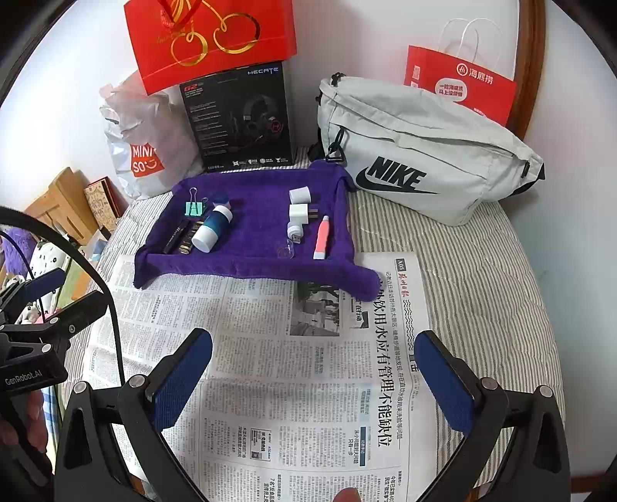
Prompt: The point at (x=404, y=421) — depth?
a. 2.4 inches b. 4.4 inches c. 8.2 inches
Response: c

Prompt: At what distance from the camera does the point at (x=370, y=239) appear?
a. 7.6 inches b. 14.1 inches
Response: b

Prompt: How far from the camera would you say the point at (x=508, y=233) is?
a. 27.2 inches b. 14.1 inches
Response: b

Prompt: Is the point at (x=219, y=215) at less than 7 inches from the camera?
a. No b. Yes
Response: a

Prompt: I need to know: is the point at (x=325, y=414) nearer the camera than the point at (x=274, y=172) is?
a. Yes b. No
Response: a

Prompt: Estimate how far the point at (x=219, y=215) lies from the point at (x=325, y=414) in the physical scene.
a. 108.8 inches b. 25.9 inches c. 12.6 inches d. 53.1 inches
Response: c

